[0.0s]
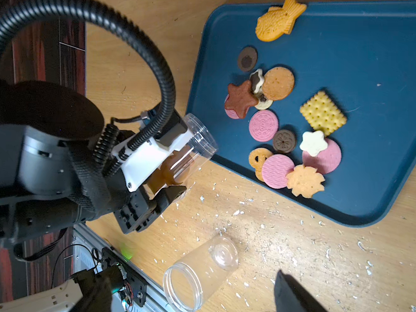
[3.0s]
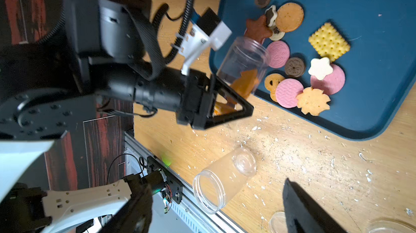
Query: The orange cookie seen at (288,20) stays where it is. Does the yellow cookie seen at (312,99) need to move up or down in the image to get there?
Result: up
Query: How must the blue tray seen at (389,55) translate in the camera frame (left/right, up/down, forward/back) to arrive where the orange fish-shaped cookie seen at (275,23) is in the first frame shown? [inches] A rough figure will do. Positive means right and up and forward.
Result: -4, 2, 2
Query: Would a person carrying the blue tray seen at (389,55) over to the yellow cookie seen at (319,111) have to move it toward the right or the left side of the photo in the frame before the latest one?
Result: left
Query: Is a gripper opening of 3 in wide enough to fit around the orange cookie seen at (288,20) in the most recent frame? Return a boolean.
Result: True
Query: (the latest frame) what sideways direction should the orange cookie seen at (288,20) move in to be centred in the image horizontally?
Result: left
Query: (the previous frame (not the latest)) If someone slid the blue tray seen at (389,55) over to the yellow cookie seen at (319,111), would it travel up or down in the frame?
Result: down
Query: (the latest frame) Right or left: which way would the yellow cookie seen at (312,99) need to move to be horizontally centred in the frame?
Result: left
